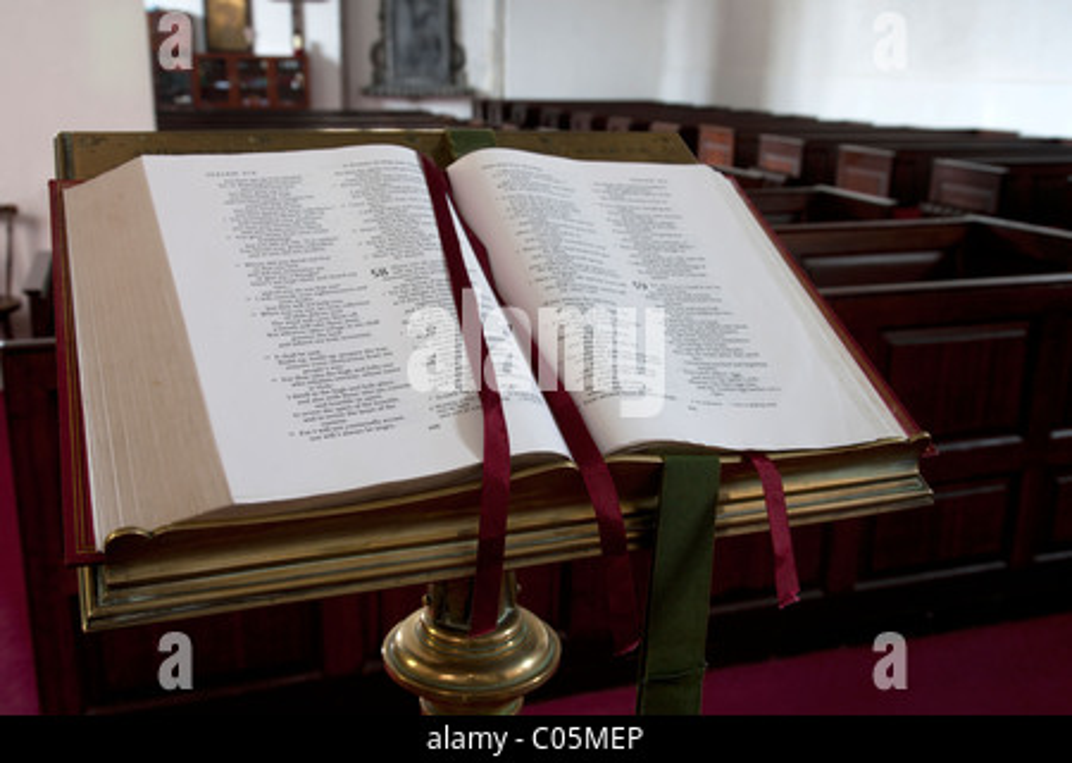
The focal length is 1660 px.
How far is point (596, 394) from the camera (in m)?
1.039
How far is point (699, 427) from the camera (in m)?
1.035
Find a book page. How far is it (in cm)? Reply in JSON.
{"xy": [668, 306], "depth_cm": 113.4}
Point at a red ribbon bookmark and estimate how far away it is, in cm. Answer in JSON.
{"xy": [582, 458], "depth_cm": 99.7}
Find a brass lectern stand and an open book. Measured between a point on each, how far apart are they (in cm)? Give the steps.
Brass lectern stand: pixel (451, 511), depth ≈ 99.7 cm
Open book: pixel (372, 325), depth ≈ 103.4 cm
Offset in the image plane ≈ 12.4 cm
Depth offset = 103.4 − 99.7 = 3.7 cm
Distance = √(offset in the image plane² + depth offset²) = √(12.4² + 3.7²) = 12.9 cm
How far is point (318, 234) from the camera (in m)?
1.083
